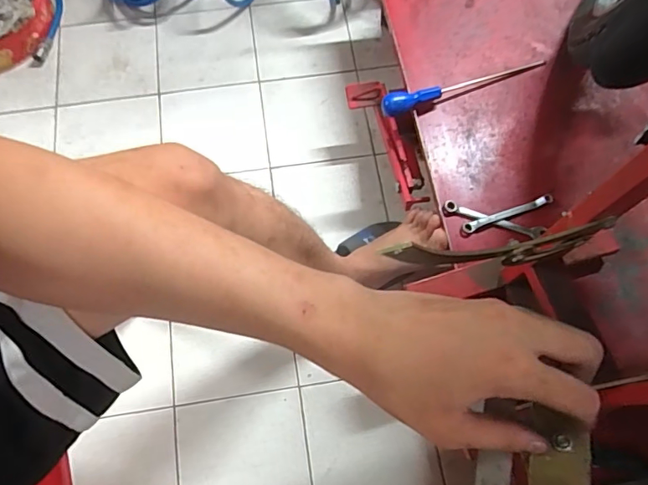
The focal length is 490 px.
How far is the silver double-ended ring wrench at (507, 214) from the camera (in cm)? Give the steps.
Edge pixels: (462, 230), (553, 199)
Physical size across the line of sight ≈ 13.4 cm
Size in the image = √((553 − 462)² + (230 − 199)²) = 96 px
Depth = focal length × physical size ÷ size in the image = 490 × 13.4 ÷ 96 = 68.4 cm
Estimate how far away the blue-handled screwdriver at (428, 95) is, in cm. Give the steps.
Edge pixels: (383, 114), (545, 61)
Physical size across the line of sight ≈ 25.8 cm
Size in the image = √((545 − 383)² + (114 − 61)²) = 170 px
Depth = focal length × physical size ÷ size in the image = 490 × 25.8 ÷ 170 = 74.4 cm
